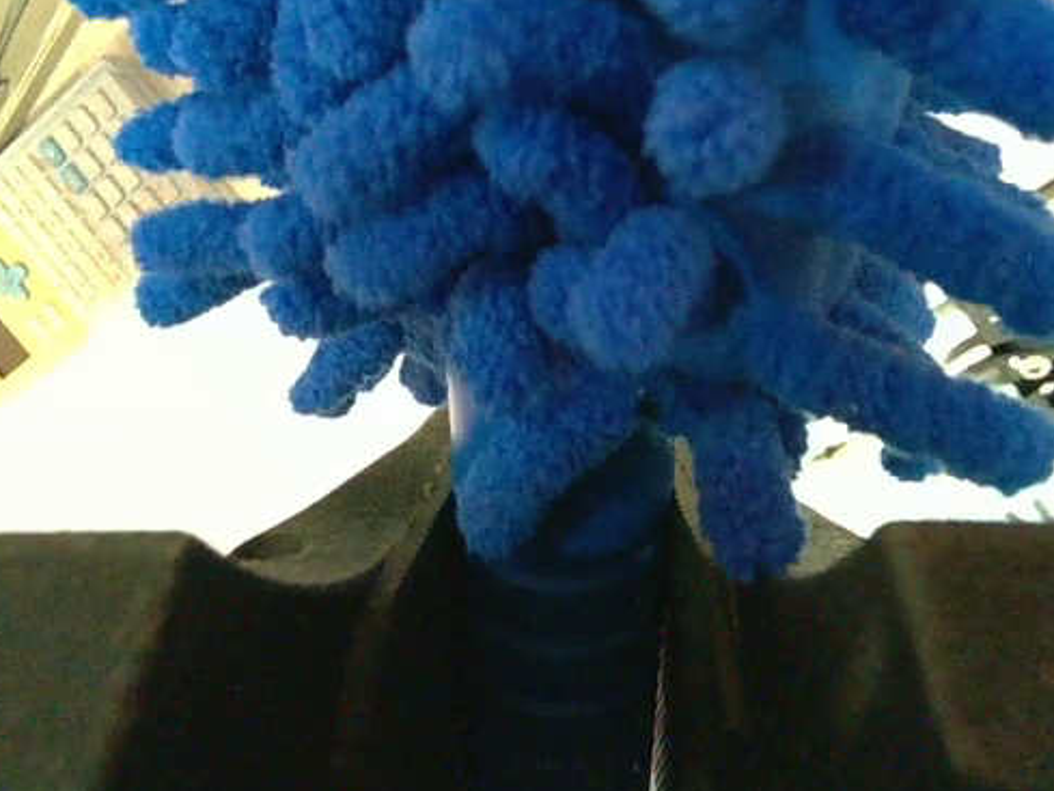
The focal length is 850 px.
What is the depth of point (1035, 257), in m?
0.058
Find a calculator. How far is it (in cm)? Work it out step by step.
Pixel: (14, 270)
Edge pixels: (2, 153), (125, 297)
Span in pixels = √((125 − 2)² + (297 − 153)²) = 189 px
True span ≈ 7.5 cm
Distance = focal length × true span ÷ span in pixels = 850 × 7.5 ÷ 189 = 33.7 cm
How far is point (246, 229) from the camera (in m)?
0.074
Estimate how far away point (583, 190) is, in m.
0.063
